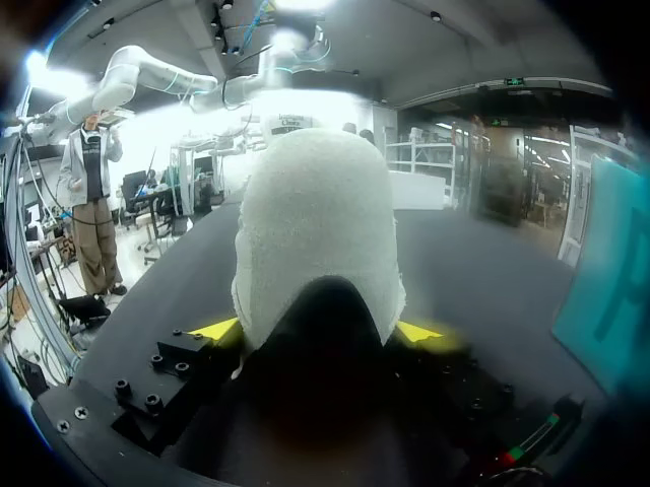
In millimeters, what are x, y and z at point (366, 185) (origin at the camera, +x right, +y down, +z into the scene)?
(18, -23, 77)

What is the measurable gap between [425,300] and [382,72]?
16.635 feet

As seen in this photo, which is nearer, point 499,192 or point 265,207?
point 265,207

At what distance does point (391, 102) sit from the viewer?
13.709 ft

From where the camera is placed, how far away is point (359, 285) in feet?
0.256

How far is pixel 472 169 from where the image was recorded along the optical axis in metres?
2.684

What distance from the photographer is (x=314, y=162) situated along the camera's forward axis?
0.244 ft

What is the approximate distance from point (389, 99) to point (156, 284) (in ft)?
18.667

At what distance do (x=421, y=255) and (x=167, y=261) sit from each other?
345mm

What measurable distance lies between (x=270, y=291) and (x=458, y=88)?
178.48 inches

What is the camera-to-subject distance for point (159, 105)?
279.2 cm

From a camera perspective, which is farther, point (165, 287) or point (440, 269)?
point (440, 269)

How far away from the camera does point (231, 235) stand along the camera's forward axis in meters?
0.338

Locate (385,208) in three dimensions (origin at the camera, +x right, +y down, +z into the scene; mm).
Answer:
(27, -15, 82)

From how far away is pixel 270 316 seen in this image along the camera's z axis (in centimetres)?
7.9

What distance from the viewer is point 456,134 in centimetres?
258.5

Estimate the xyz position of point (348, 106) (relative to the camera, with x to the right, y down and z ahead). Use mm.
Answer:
(692, -3187, 4089)

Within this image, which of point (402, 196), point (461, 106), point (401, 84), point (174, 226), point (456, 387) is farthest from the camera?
point (401, 84)

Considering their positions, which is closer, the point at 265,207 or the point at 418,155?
the point at 265,207

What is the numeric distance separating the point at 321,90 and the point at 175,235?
13.643ft

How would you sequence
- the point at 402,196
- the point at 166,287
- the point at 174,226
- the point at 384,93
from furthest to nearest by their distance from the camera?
the point at 384,93
the point at 174,226
the point at 402,196
the point at 166,287

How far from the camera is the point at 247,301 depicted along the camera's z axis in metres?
0.082

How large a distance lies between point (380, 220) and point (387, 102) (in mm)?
5746
